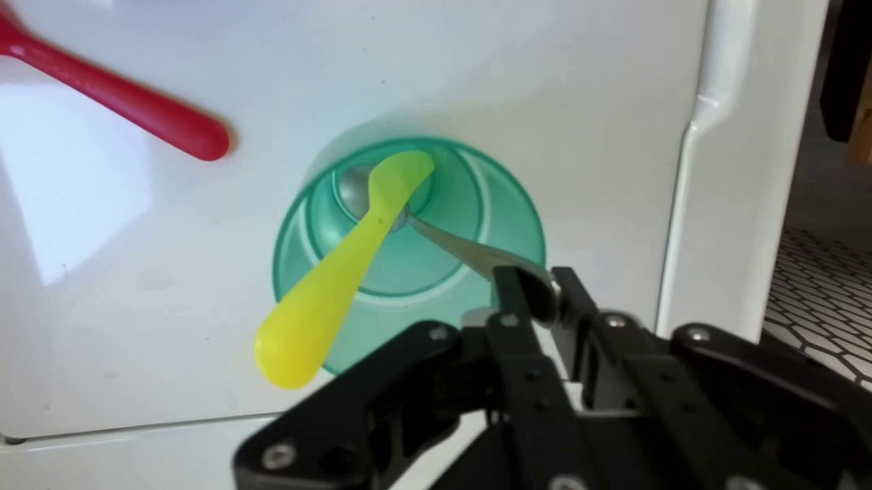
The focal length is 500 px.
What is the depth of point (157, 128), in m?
0.25
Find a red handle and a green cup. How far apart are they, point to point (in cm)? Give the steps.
Red handle: pixel (186, 128), depth ≈ 25.2 cm
Green cup: pixel (419, 286), depth ≈ 30.1 cm
Gap across the image ≈ 14.3 cm
Depth gap = 30.1 − 25.2 = 4.9 cm
Total distance = √(gap across the image² + depth gap²) = √(14.3² + 4.9²) = 15.1 cm
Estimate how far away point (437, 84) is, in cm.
27.4
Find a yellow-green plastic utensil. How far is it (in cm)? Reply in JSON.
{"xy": [301, 325], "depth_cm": 14.0}
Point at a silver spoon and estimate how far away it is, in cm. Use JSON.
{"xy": [479, 256], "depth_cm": 18.3}
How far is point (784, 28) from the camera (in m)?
0.30
